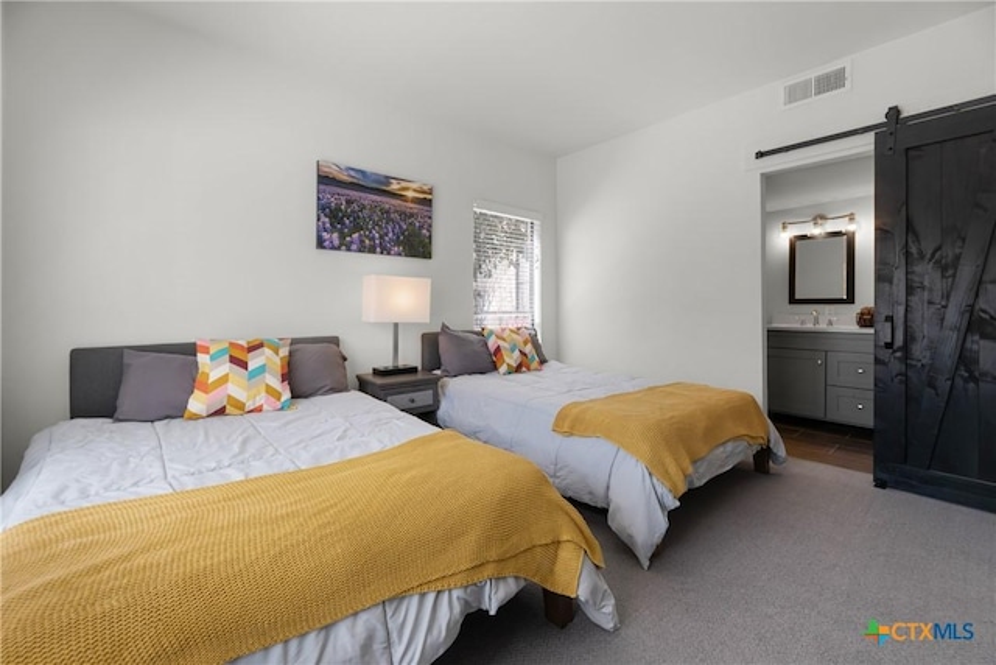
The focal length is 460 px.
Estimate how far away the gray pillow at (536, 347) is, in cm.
417.2
